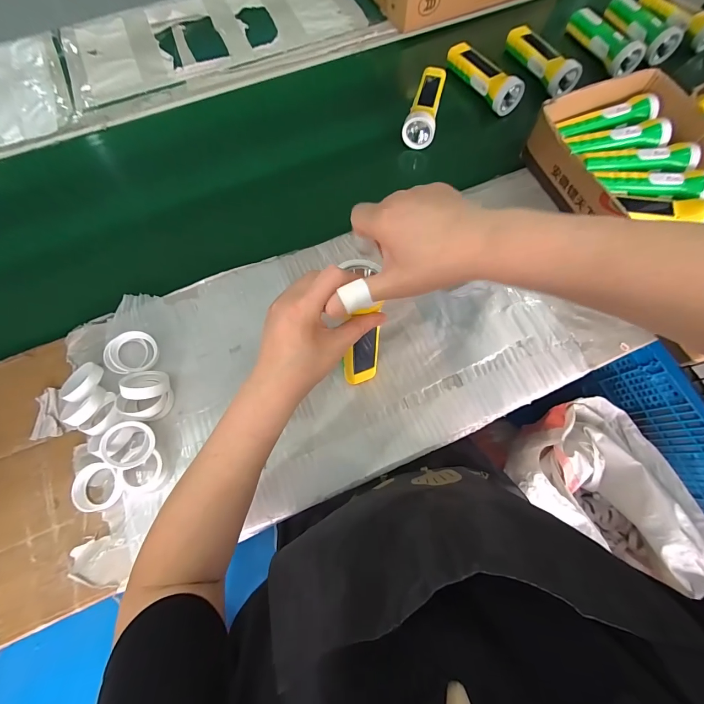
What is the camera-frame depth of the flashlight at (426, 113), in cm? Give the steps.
Opposite edges: (433, 66), (413, 150)
Actual span across the view ≈ 15.5 cm
Span in pixels = √((433 − 413)² + (150 − 66)²) = 86 px
Focal length ≈ 330 px
Distance = focal length × actual span ÷ span in pixels = 330 × 15.5 ÷ 86 = 59.5 cm
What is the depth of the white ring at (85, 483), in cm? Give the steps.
Opposite edges: (71, 488), (123, 488)
Actual span across the view ≈ 6.3 cm
Span in pixels = 123 − 71 = 52 px
Distance = focal length × actual span ÷ span in pixels = 330 × 6.3 ÷ 52 = 40.0 cm
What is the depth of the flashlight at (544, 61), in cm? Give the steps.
Opposite edges: (506, 38), (575, 86)
Actual span across the view ≈ 15.8 cm
Span in pixels = √((575 − 506)² + (86 − 38)²) = 84 px
Distance = focal length × actual span ÷ span in pixels = 330 × 15.8 ÷ 84 = 62.1 cm
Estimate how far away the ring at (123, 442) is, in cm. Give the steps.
Opposite edges: (98, 446), (155, 446)
Actual span across the view ≈ 6.6 cm
Span in pixels = 155 − 98 = 57 px
Distance = focal length × actual span ÷ span in pixels = 330 × 6.6 ÷ 57 = 38.2 cm
